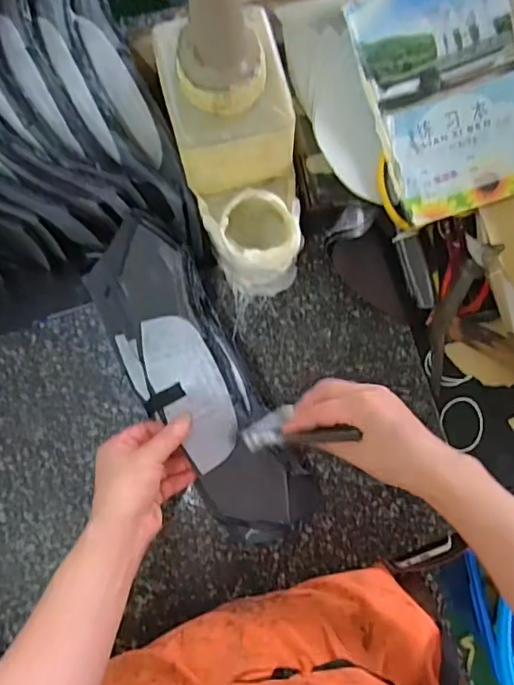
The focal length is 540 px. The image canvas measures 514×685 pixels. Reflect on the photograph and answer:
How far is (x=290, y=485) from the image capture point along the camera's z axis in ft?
1.70

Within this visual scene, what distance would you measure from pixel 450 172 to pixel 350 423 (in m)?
0.27

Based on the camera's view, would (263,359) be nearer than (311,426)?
No

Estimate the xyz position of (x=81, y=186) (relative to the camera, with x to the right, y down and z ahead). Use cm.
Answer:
(-15.5, -13.7, 50.4)

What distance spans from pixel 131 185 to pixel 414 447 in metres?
0.34

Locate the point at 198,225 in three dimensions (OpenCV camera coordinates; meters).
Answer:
(-0.057, -0.115, 0.549)

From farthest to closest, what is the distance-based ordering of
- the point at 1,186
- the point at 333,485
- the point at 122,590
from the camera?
the point at 333,485, the point at 1,186, the point at 122,590

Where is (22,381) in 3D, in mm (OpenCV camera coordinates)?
(-231, 40, 547)

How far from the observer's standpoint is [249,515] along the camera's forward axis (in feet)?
1.67

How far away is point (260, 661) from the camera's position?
1.202 ft

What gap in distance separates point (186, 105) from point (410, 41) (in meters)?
0.22

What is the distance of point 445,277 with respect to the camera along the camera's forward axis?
0.57 m

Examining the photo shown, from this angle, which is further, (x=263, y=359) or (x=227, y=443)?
(x=263, y=359)

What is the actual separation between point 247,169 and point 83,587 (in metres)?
0.38

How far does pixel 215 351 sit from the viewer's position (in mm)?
491

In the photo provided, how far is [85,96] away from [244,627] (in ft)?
1.49

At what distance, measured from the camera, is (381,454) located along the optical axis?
0.40m

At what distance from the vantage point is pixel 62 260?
553 millimetres

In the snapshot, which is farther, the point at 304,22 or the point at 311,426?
the point at 304,22

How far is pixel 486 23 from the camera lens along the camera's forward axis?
0.50m

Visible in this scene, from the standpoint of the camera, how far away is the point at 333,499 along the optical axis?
0.54 metres

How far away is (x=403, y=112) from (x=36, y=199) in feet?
1.12

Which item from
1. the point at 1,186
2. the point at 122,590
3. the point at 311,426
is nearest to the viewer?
the point at 122,590
